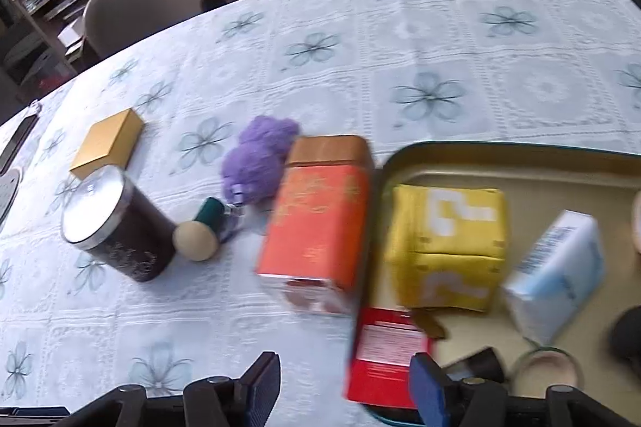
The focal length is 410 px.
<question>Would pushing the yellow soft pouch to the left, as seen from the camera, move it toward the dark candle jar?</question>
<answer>yes</answer>
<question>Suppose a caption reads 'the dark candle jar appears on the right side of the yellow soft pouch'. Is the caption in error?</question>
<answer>yes</answer>
